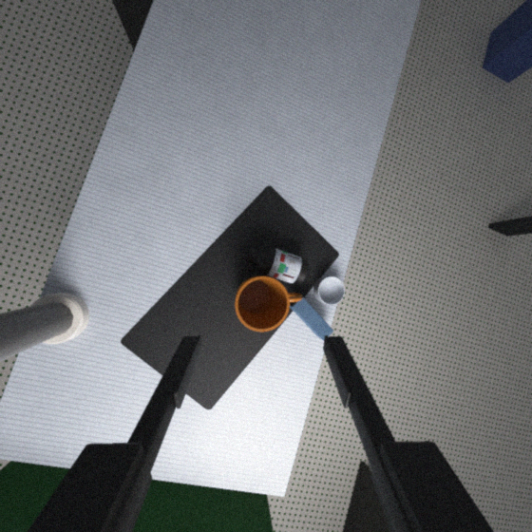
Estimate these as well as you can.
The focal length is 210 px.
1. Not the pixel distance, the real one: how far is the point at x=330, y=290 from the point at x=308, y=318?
0.096 meters
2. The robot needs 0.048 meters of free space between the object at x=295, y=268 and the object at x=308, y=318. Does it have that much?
no
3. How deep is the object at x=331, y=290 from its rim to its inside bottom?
0.024 meters
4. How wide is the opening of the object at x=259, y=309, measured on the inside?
0.084 meters
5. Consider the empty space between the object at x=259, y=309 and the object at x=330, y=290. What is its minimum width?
0.056 meters
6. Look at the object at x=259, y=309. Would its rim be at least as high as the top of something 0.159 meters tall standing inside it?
no
